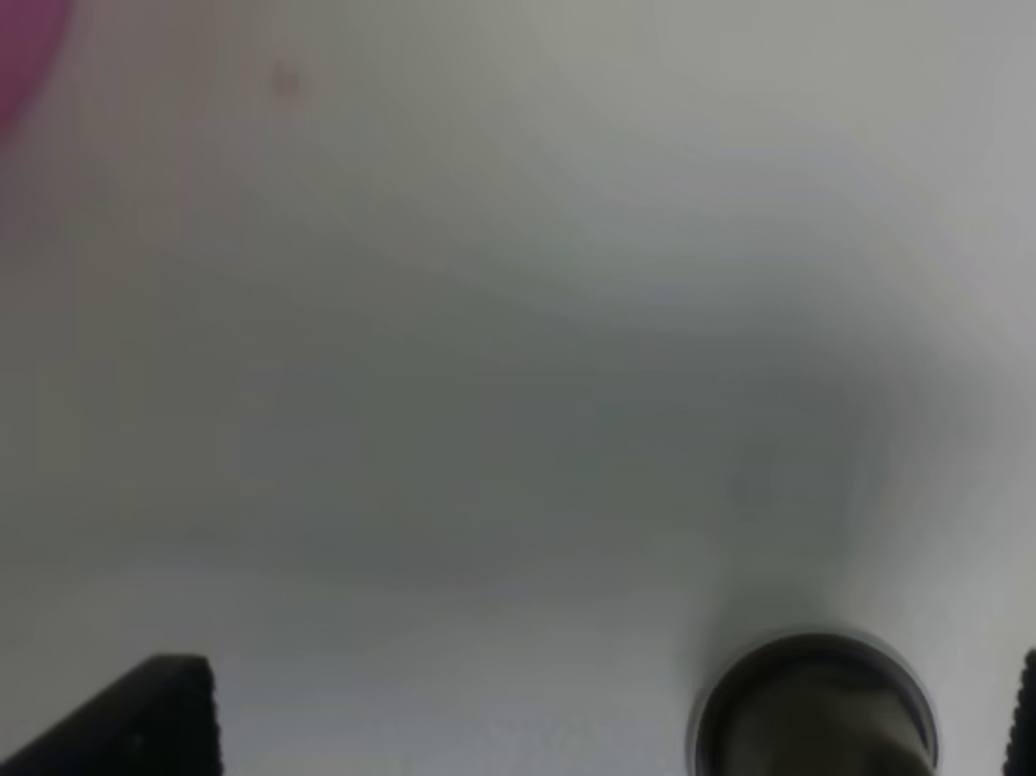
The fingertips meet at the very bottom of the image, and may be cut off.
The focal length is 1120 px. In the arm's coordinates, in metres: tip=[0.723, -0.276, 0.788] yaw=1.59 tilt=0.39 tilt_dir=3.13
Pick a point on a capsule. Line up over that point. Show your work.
Capsule: at (820, 769)
Where the gripper would land: (621, 660)
Gap right in the picture: about 0.023 m
Gap up in the picture: about -0.007 m
Picture right, in the arm's axes = (cos(yaw), sin(yaw)) = (cos(1.59), sin(1.59)) = (-0.019, 1.000)
Picture up, in the arm's axes = (-sin(yaw), cos(yaw)) = (-1.000, -0.019)
Move = gap right * picture right + gap up * picture up = 0.023 * (-0.019, 1.000) + (-0.007) * (-1.000, -0.019) = (0.007, 0.023) m
Goal = tip + move = (0.723, -0.276) + (0.007, 0.023) = (0.730, -0.253) m
Length of the move = sqrt(0.007^2 + 0.023^2) = 0.024 m
Lined up to begin with (within 0.02 m)? 0.024 >= 0.02, so no
